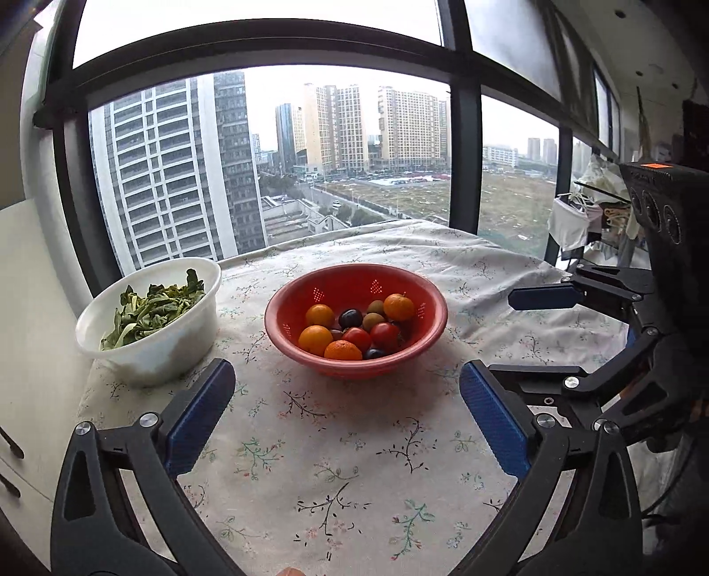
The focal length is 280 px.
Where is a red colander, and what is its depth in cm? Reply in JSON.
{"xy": [355, 368], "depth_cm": 24.3}
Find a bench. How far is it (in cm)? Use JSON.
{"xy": [337, 465], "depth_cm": 21.3}
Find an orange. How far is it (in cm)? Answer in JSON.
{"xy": [316, 339], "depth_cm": 32.5}
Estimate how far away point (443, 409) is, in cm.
26.0
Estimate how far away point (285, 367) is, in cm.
33.2
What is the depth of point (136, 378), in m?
0.266
